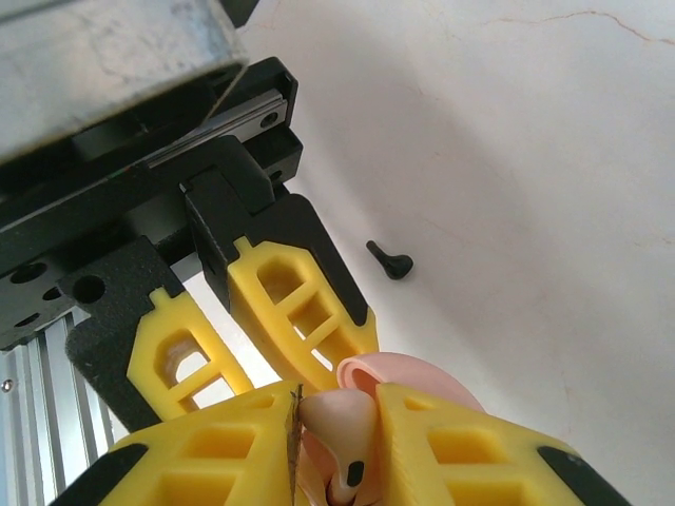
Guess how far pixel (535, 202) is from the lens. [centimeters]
approximately 22.6cm
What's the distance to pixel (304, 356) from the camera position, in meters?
approximately 0.101m
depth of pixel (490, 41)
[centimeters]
approximately 27.5cm
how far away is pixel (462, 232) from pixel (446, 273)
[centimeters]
approximately 2.6cm
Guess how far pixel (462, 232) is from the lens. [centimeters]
approximately 23.6cm
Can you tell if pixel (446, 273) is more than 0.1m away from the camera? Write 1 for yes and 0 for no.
1
